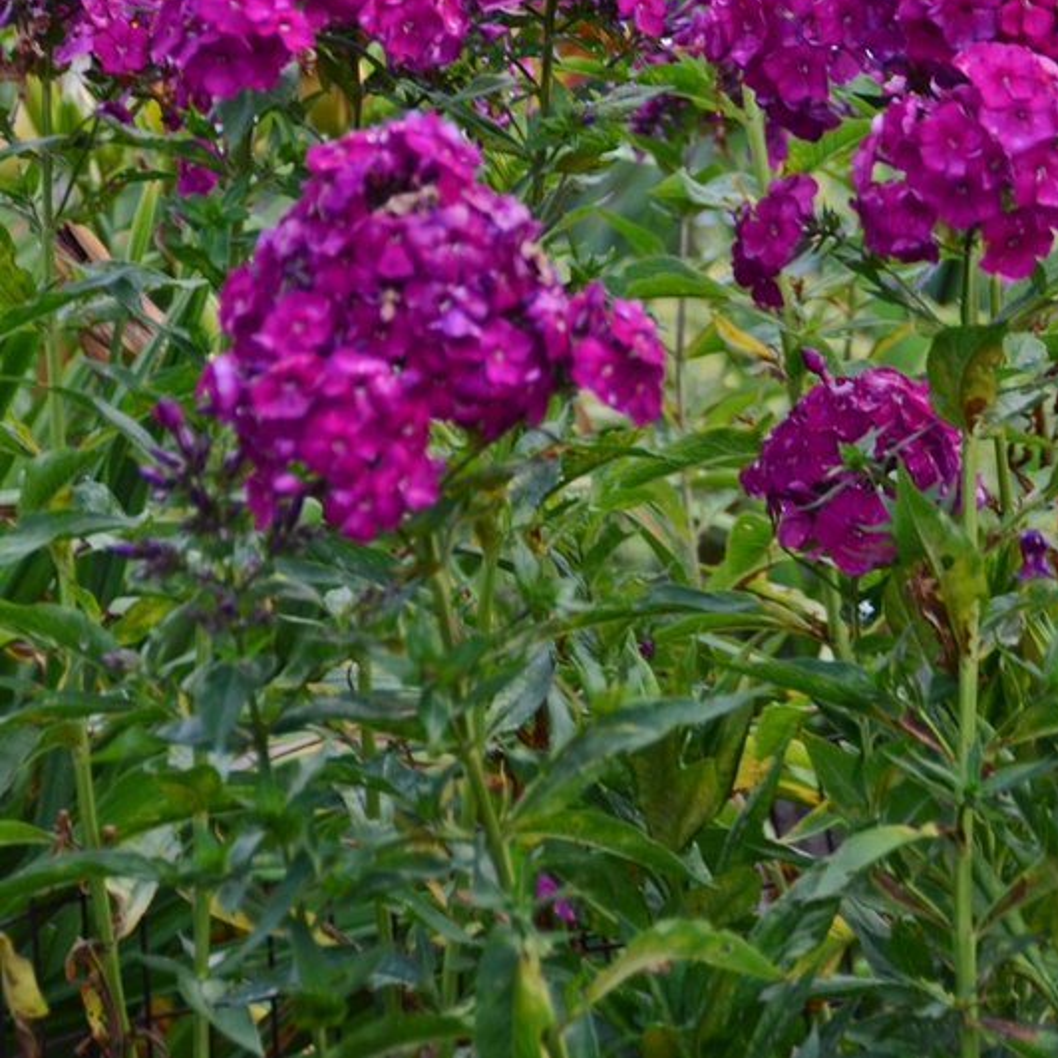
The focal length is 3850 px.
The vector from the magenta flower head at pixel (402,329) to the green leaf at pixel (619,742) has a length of 0.17 meters.
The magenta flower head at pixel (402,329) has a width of 0.12 meters.
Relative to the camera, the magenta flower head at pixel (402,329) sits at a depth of 1.20 meters.
